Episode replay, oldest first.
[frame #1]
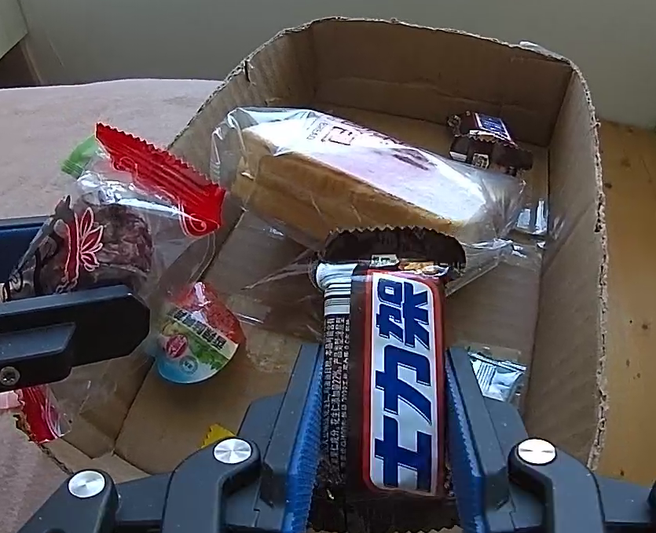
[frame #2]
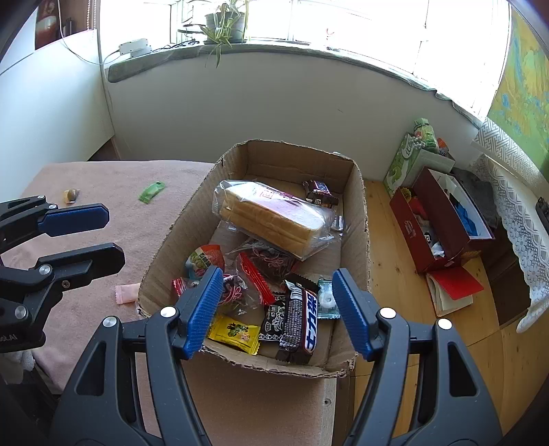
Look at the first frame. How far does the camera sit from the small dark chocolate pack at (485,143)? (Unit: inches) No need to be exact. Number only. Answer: 8
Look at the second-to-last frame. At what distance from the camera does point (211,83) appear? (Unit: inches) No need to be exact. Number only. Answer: 13
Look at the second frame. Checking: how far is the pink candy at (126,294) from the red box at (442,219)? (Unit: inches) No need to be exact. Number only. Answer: 29
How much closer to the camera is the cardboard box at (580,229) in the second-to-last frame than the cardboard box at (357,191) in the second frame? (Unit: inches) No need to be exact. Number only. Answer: 3
